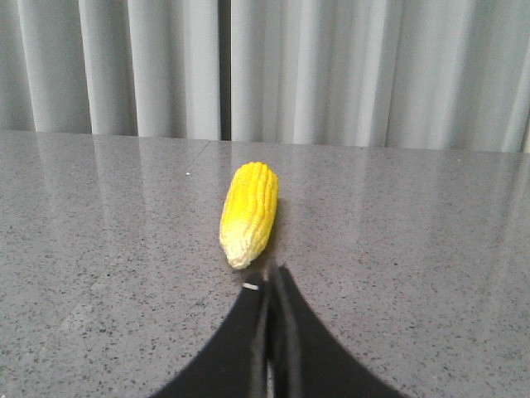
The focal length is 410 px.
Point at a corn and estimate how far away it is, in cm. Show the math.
Location: (249, 211)
Edge pixels: (224, 210), (273, 221)
Apparent size = √((273 − 224)² + (221 − 210)²) = 50 px
True size ≈ 4.4 cm
Distance = focal length × true size / apparent size = 410 × 4.4 / 50 = 36.1 cm
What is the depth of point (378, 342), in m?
0.256
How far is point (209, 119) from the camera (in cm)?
74.5
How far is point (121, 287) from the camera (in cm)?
30.4
